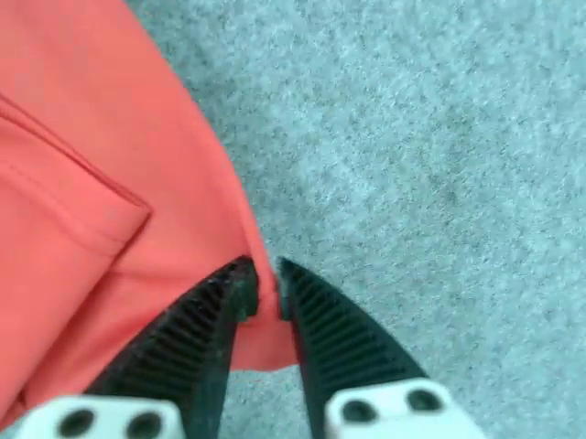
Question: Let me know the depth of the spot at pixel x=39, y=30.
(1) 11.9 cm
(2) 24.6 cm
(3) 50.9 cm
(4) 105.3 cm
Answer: (1)

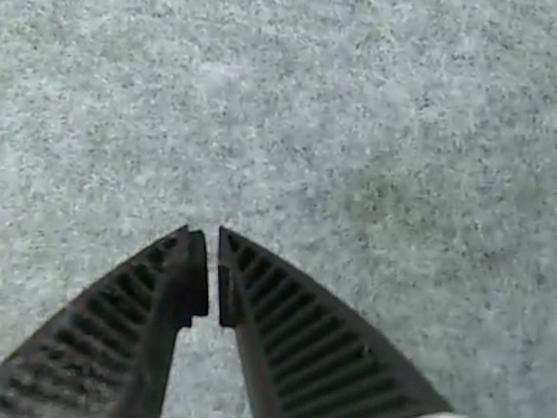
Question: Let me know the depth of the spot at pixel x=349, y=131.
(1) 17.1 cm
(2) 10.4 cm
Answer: (1)

